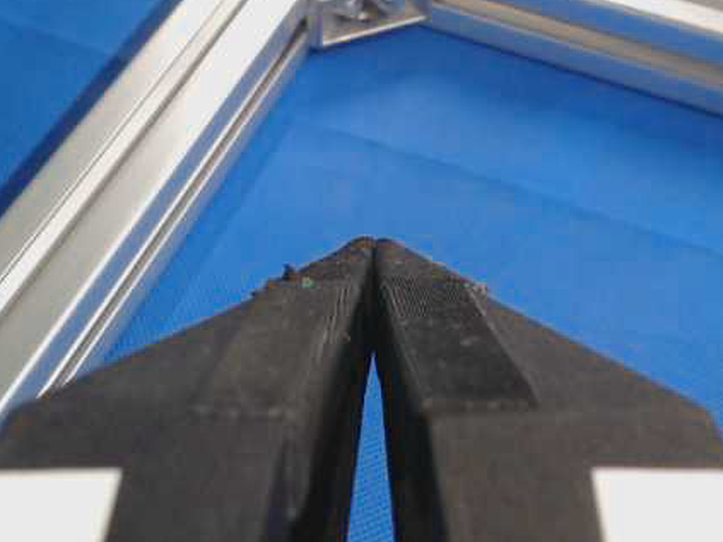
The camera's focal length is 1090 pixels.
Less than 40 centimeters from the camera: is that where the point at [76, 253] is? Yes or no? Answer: Yes.
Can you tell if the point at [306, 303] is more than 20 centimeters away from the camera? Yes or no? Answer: No.
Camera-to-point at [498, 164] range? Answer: 30.7 centimeters.
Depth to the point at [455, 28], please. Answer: 33.6 centimeters.
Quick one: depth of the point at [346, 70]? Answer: 32.8 centimeters.
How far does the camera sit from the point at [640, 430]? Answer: 7.6 centimeters.
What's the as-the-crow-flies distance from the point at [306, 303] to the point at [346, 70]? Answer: 22.2 centimeters.
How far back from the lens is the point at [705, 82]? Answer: 31.7 centimeters.
